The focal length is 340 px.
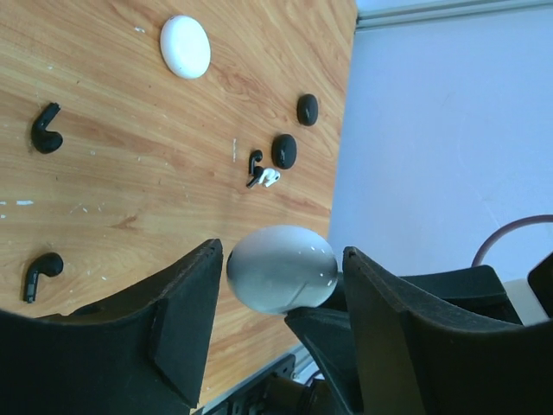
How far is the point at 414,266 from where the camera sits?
727mm

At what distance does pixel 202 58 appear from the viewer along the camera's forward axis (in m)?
0.293

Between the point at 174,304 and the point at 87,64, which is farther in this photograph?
the point at 87,64

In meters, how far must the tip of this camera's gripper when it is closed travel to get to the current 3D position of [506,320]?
0.132

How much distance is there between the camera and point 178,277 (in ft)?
0.332

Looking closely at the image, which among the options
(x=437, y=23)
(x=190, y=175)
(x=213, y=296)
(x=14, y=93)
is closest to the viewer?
(x=213, y=296)

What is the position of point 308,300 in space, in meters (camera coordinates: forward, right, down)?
(0.146, 0.011, 0.039)

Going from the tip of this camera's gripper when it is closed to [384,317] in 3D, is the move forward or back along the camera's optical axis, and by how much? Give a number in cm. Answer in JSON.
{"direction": "back", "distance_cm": 6.3}

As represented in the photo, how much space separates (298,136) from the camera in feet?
1.757

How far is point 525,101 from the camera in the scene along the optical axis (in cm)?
66.2

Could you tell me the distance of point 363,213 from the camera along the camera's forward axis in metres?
0.787

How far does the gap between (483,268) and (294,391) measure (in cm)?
38.2

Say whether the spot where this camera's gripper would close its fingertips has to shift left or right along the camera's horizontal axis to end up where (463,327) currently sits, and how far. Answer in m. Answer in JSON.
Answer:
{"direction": "right", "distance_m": 0.035}

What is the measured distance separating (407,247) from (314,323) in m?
0.644

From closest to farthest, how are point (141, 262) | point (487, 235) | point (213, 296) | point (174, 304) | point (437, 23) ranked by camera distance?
point (174, 304), point (213, 296), point (141, 262), point (487, 235), point (437, 23)

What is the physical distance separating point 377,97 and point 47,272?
76.2 centimetres

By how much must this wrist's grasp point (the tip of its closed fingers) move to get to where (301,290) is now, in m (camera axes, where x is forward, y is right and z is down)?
(-0.007, 0.009, 0.015)

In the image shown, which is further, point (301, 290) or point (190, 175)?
point (190, 175)

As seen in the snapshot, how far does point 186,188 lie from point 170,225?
39 mm

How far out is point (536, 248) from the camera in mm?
634

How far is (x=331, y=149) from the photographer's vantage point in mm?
682

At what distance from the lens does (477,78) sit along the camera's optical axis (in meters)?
0.704

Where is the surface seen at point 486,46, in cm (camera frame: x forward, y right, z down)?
(70.1, 42.9, -34.5)

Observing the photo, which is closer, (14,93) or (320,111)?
(14,93)

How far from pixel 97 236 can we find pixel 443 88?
2.450ft

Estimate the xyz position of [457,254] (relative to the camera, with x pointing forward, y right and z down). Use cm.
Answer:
(69.2, 36.2, 9.1)

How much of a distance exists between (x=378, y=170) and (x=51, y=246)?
685 mm
